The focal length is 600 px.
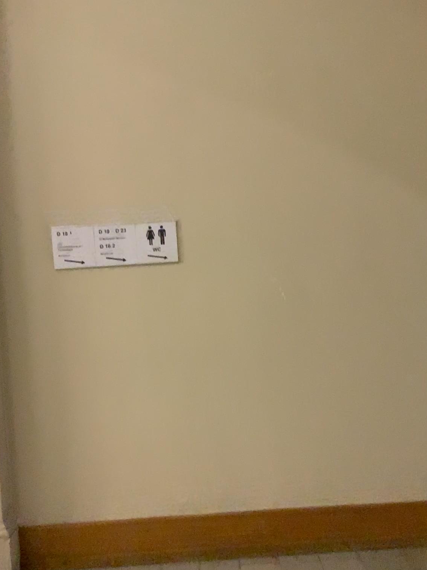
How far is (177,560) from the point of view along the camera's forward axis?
3.06m

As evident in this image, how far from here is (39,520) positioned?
3088 millimetres

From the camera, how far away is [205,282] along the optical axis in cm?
306

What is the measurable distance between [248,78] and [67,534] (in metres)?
2.50

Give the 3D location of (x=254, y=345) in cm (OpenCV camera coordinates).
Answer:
(21, 31, 307)

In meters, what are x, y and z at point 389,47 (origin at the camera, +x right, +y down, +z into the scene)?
(0.89, -1.19, 3.04)

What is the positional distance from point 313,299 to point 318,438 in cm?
72

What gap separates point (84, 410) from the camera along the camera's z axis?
3.07 m

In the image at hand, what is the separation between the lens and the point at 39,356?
3.07 metres

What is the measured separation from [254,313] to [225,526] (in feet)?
3.62

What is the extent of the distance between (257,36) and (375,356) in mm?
1728

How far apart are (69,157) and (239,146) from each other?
0.86 m

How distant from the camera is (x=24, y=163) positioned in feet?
10.0

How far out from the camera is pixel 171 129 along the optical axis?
3.05 m

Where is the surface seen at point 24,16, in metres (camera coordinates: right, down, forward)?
(-0.94, -1.34, 3.04)

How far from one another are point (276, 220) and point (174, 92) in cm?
82

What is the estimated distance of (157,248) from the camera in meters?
3.05

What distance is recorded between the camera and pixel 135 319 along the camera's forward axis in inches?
121
